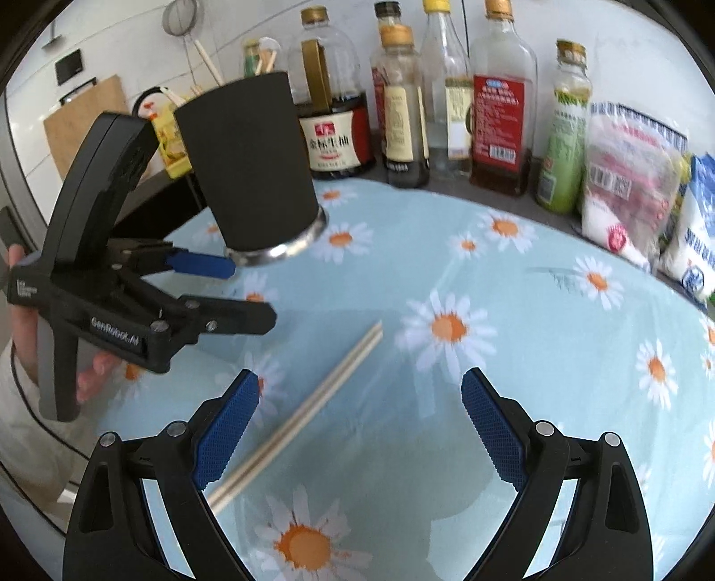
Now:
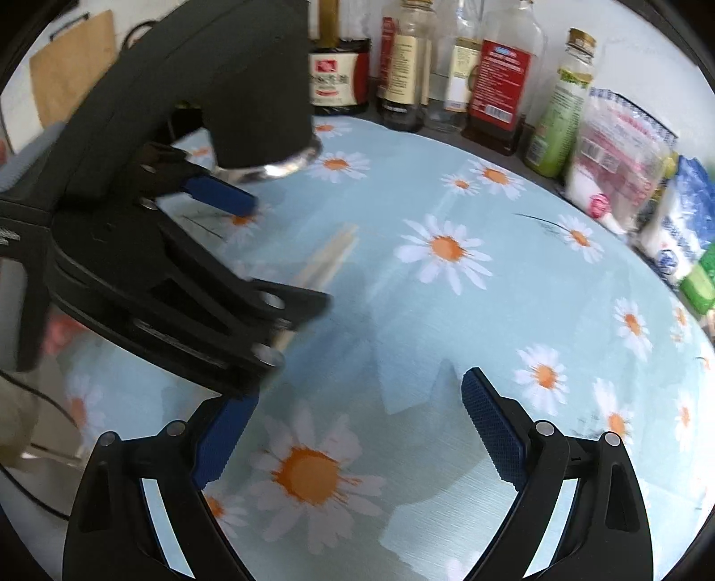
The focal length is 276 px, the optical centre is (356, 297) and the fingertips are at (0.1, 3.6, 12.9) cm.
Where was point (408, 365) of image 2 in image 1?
[400, 455]
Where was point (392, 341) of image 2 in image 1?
[386, 434]
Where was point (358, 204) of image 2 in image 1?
[360, 287]
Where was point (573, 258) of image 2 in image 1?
[590, 310]
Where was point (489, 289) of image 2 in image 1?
[493, 368]
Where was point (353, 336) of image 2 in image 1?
[349, 428]
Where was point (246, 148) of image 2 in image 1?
[250, 228]
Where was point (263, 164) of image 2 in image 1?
[272, 245]
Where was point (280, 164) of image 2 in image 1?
[290, 243]
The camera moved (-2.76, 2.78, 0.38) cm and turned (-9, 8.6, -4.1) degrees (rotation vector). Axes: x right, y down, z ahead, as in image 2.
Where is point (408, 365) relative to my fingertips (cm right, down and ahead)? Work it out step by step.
In image 1: (400, 455)
Lens distortion: large, but it has little effect on this depth
With the camera's turn undone = (400, 455) rotated by (9, -8.6, 4.1) degrees = (348, 402)
Shift in x = 348 - 408 = -60 px
Pixels from centre = 348 - 356 = -8 px
Depth = (focal length * move right - pixels from centre * move ahead) / shift = (276 * (-2.76) - (-8) * 0.38) / (-60) = (-761.76 - (-3.04)) / (-60) = -758.72 / (-60) = 12.6 cm
Right of the camera = (x - centre x) * depth / focal length = (408 - 356) * 12.6 / 276 = 2.4 cm
Down from the camera = (y - centre y) * depth / focal length = (365 - 297) * 12.6 / 276 = 3.1 cm
From the fingertips = (right, down, depth) - fingertips = (2.4, 3.1, 12.6) - (0.1, 3.6, 12.9) = (2.3, -0.5, -0.3) cm
Is that point where the fingertips would close? maybe
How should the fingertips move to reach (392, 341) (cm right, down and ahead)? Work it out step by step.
In image 1: (386, 434)
Lens distortion: small
With the camera's turn undone = (386, 434) rotated by (9, -8.6, 4.1) degrees = (336, 383)
Shift in x = 336 - 392 = -56 px
Pixels from centre = 336 - 356 = -20 px
Depth = (focal length * move right - pixels from centre * move ahead) / shift = (276 * (-2.76) - (-20) * 0.38) / (-56) = (-761.76 - (-7.6)) / (-56) = -754.16 / (-56) = 13.5 cm
Right of the camera = (x - centre x) * depth / focal length = (392 - 356) * 13.5 / 276 = 1.8 cm
Down from the camera = (y - centre y) * depth / focal length = (341 - 297) * 13.5 / 276 = 2.2 cm
From the fingertips = (right, down, depth) - fingertips = (1.8, 2.2, 13.5) - (0.1, 3.6, 12.9) = (1.7, -1.4, 0.6) cm
Is that point where the fingertips would close? maybe
